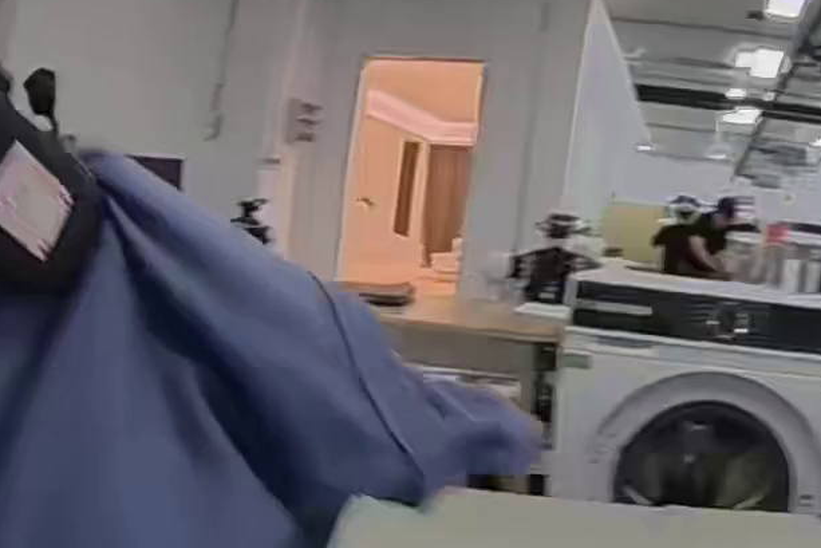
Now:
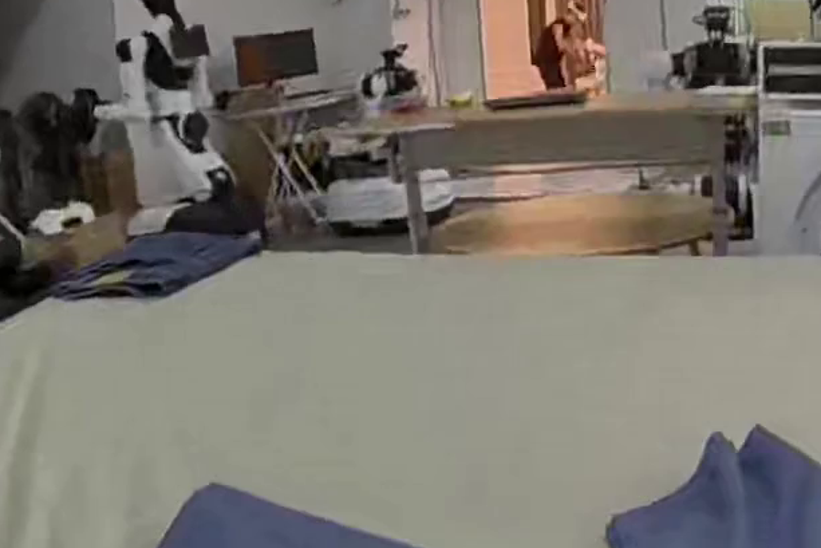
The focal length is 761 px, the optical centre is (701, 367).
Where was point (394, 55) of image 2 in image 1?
[252, 208]
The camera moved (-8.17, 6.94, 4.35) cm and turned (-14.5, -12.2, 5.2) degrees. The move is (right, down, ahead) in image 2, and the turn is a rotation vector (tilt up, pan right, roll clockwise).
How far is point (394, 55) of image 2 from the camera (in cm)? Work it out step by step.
Match in image 1: (252, 208)
Lens distortion: too large to triangulate
Depth by eye ≈ 352.9 cm
